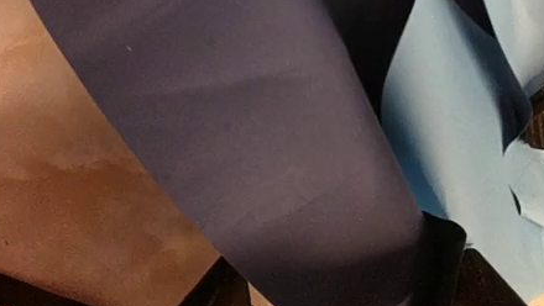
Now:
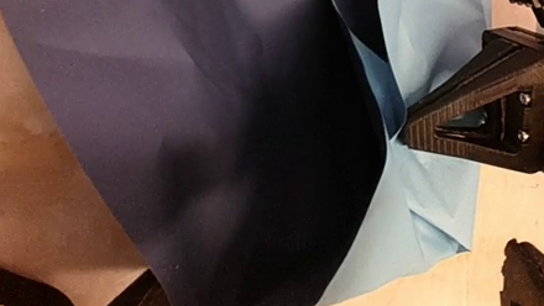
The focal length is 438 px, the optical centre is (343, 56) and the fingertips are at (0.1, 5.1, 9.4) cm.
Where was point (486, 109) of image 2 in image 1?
out of view
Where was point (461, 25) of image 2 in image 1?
out of view
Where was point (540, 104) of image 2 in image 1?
out of view
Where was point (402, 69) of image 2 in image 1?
[519, 49]
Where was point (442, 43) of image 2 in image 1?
out of view
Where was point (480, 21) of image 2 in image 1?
out of view
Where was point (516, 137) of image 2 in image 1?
out of view
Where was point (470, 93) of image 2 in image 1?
out of view
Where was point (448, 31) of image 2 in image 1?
out of view
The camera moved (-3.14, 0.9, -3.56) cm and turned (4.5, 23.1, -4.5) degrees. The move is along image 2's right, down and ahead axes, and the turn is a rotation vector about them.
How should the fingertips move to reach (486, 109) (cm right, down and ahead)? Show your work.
Match in image 1: out of view, so can't triangulate
Estimated depth ≈ 23.0 cm
Right of the camera ≈ 7.8 cm
Down from the camera ≈ 2.9 cm
Offset = (right, down, depth) − fingertips = (7.8, 2.9, 23.0) − (0.1, 5.1, 9.4) = (7.7, -2.2, 13.6) cm
Is that point where the fingertips would close? no
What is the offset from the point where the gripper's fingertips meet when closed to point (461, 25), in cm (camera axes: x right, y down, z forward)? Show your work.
Match in image 1: out of view, so can't triangulate
Estimated depth ≈ 26.6 cm
Right of the camera ≈ 7.4 cm
Down from the camera ≈ -2.0 cm
Offset = (right, down, depth) − fingertips = (7.4, -2.0, 26.6) − (0.1, 5.1, 9.4) = (7.3, -7.1, 17.2) cm
Is that point where the fingertips would close? no
